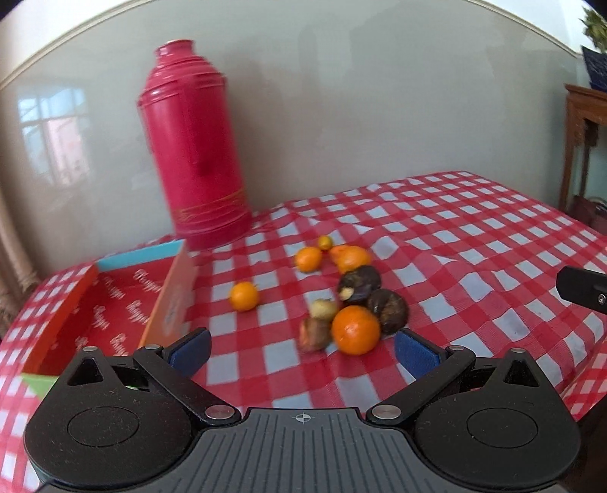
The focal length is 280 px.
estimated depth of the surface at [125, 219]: 546 mm
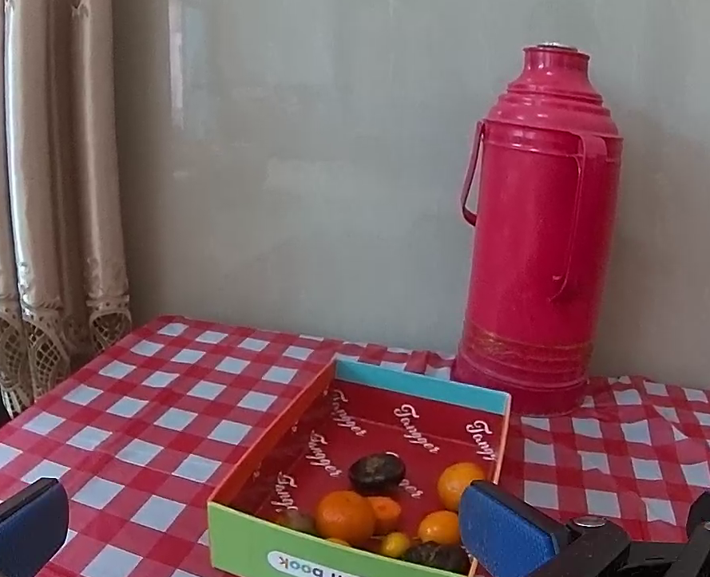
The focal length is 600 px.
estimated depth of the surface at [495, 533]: 122 mm
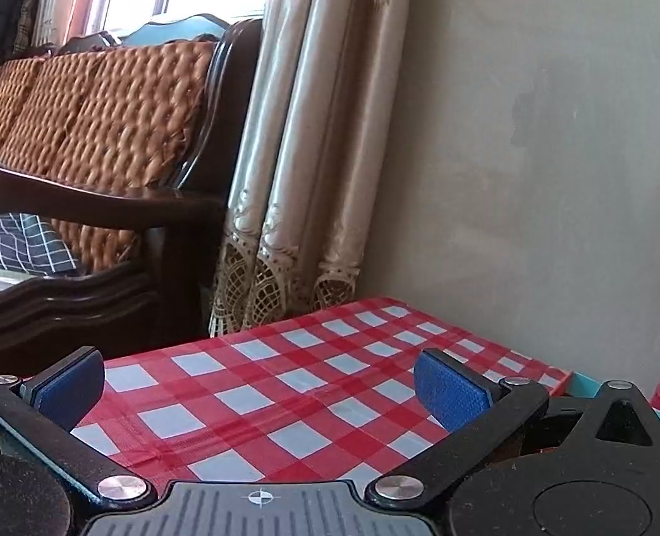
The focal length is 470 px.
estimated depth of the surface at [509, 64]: 595 mm
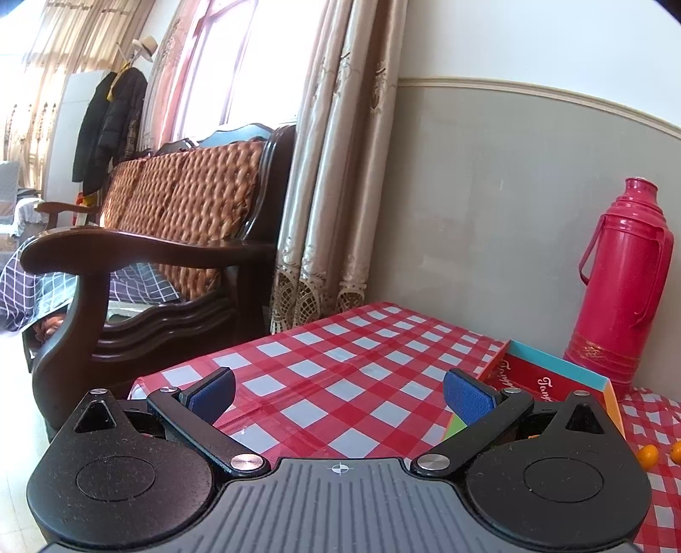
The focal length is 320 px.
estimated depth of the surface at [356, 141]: 642 mm
